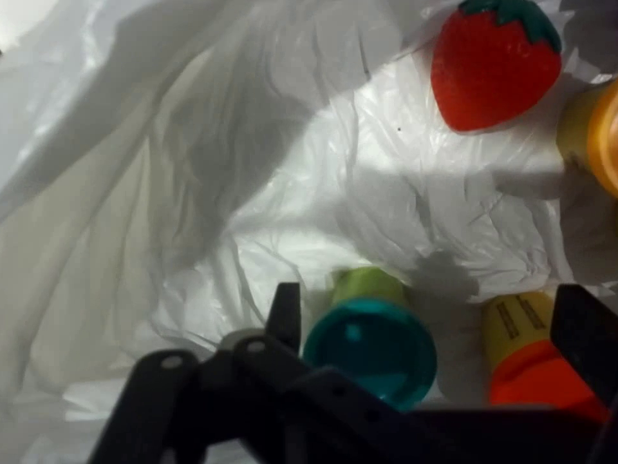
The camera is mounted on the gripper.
[request] If I drew a straight line from point (256, 176) to the teal-lidded pot at pixel (370, 342), how long would it be? Answer in inches. Leave out the unit.
[reply] 3.4
[request] Point (272, 58) from the orange-red-lidded pot at pixel (527, 357), distance? Answer in inches. Leave out the unit.
[reply] 6.1
[request] Tell me how far into the scene the teal-lidded pot at pixel (370, 342) sits, measured from the camera. Answer in inches. Leave out the unit.
[reply] 7.1
[request] From the camera, how far is point (414, 433)? Answer in inches. Leave out the unit.
[reply] 3.0
[request] What depth would a depth sensor at the camera report for point (127, 221)? Answer in inches. Leave out the unit.
[reply] 8.4
[request] Give an estimate of the distance between point (213, 282) and point (375, 95). Answer in inches. Leave out the unit.
[reply] 4.4
